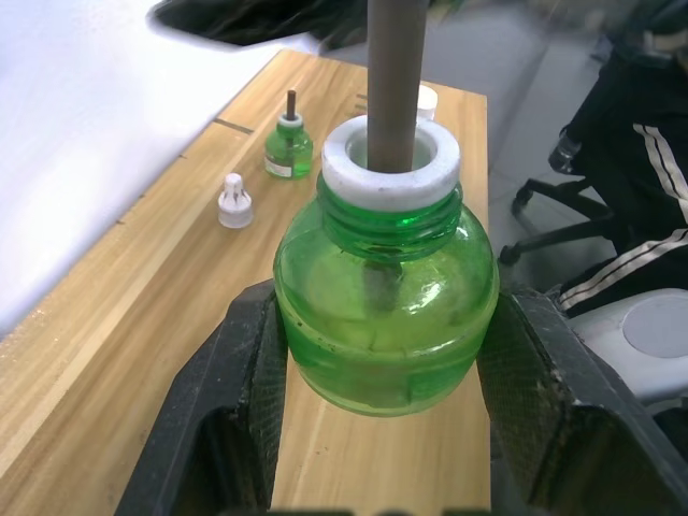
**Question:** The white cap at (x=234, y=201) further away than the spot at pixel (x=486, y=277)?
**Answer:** Yes

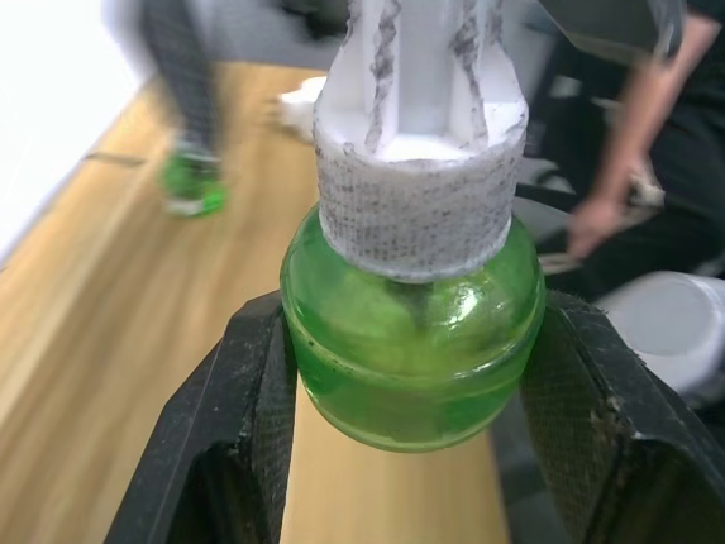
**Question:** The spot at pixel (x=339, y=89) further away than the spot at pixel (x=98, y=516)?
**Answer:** No

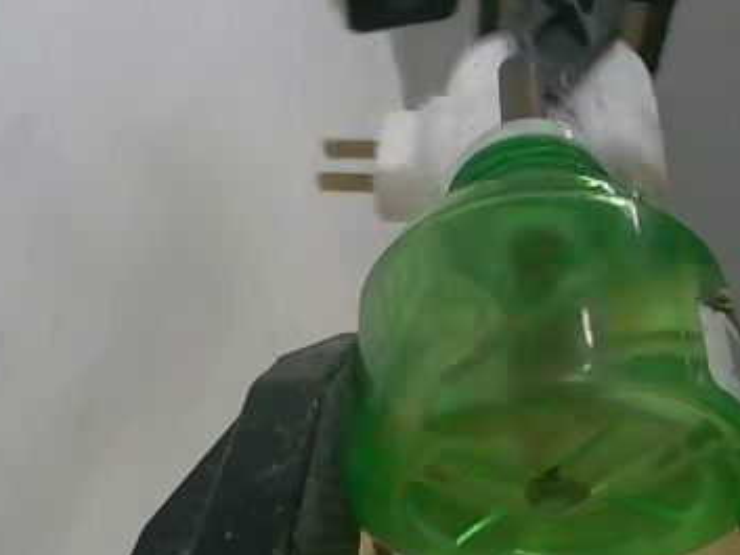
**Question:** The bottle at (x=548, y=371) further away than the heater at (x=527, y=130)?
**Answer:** No

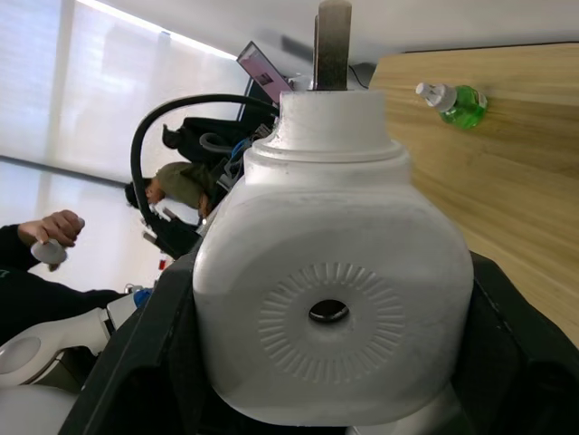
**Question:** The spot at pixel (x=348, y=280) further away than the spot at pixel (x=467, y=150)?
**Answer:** No

